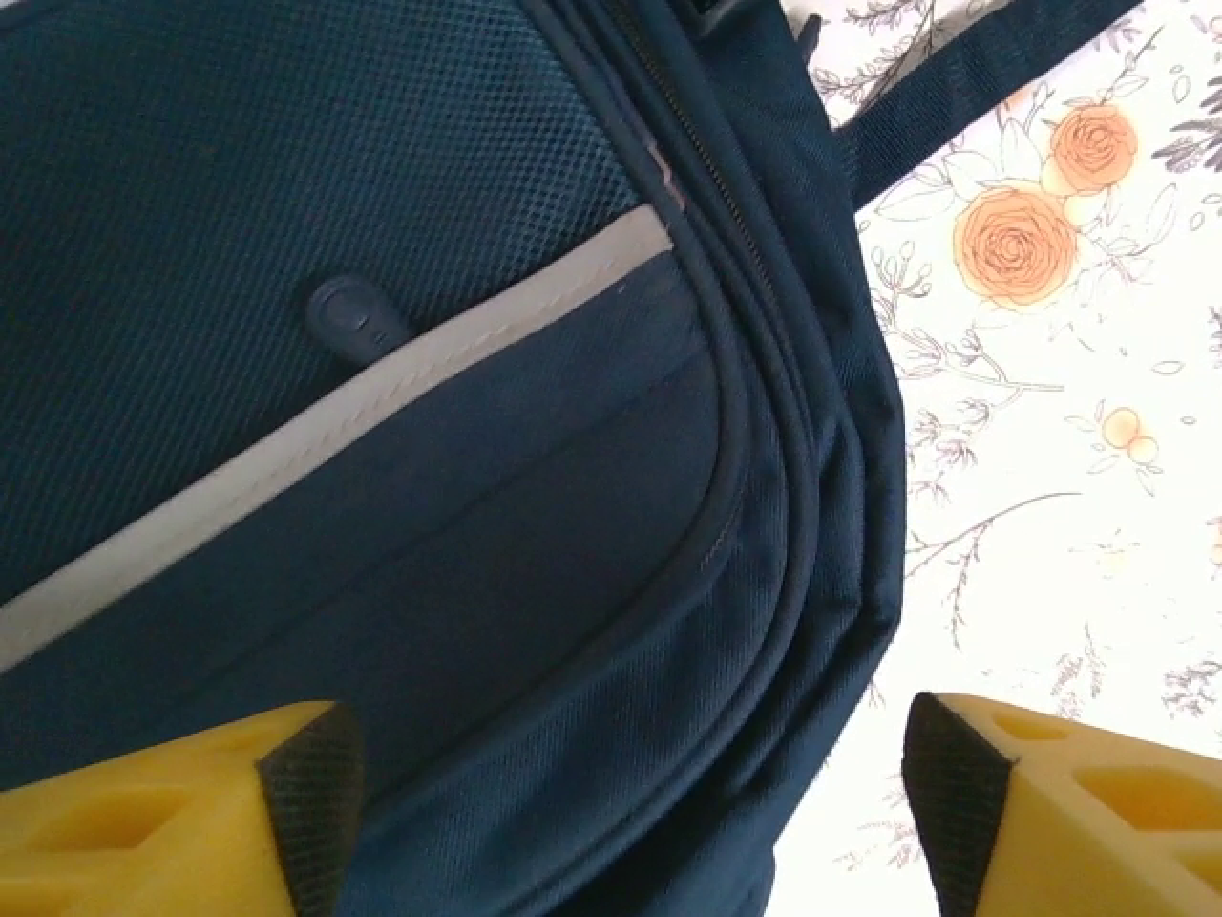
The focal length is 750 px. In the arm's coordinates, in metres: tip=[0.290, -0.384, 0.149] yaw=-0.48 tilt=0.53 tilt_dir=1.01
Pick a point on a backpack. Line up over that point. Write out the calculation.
Backpack: pixel (451, 392)
Where the gripper would land: (619, 665)
Error right in the image: about -0.029 m
Error up in the image: about 0.048 m
Image right, in the arm's axes = (cos(yaw), sin(yaw)) = (cos(-0.48), sin(-0.48)) = (0.887, -0.462)
Image up, in the arm's axes = (-sin(yaw), cos(yaw)) = (0.462, 0.887)
Move = error right * image right + error up * image up = -0.029 * (0.887, -0.462) + 0.048 * (0.462, 0.887) = (-0.004, 0.056) m
New position = tip + move = (0.290, -0.384) + (-0.004, 0.056) = (0.286, -0.328) m
Length of the move = sqrt((-0.004)^2 + 0.056^2) = 0.056 m
Already lined up (within 0.02 m)? 0.056 >= 0.02, so no
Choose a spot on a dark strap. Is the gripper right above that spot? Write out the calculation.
Dark strap: pixel (1028, 37)
Where the gripper would land: (619, 665)
Error right in the image: about 0.129 m
Error up in the image: about 0.171 m
Image right, in the arm's axes = (cos(yaw), sin(yaw)) = (cos(-0.48), sin(-0.48)) = (0.887, -0.462)
Image up, in the arm's axes = (-sin(yaw), cos(yaw)) = (0.462, 0.887)
Move = error right * image right + error up * image up = 0.129 * (0.887, -0.462) + 0.171 * (0.462, 0.887) = (0.193, 0.092) m
New position = tip + move = (0.290, -0.384) + (0.193, 0.092) = (0.483, -0.292) m
Length of the move = sqrt(0.193^2 + 0.092^2) = 0.214 m
Lined up (within 0.02 m)? 0.214 >= 0.02, so no
